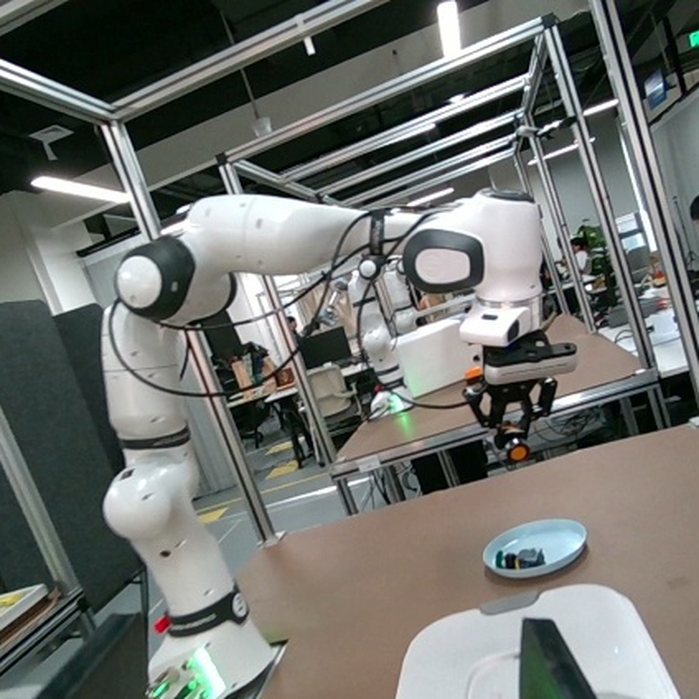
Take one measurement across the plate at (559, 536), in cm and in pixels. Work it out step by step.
Actual size ~ 18.2 cm
Edges: (483, 557), (585, 540)
Apparent size = sqrt((585 - 483)**2 + (557 - 540)**2) = 103 px
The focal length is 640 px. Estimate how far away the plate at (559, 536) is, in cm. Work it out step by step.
Distance from the camera = focal length * actual size / apparent size = 640 * 18.2 / 103 = 113.1 cm
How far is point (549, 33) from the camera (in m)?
2.006
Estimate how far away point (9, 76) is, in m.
1.356
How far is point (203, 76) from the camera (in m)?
1.509
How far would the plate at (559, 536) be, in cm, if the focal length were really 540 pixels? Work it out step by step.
Distance from the camera = focal length * actual size / apparent size = 540 * 18.2 / 103 = 95.4 cm
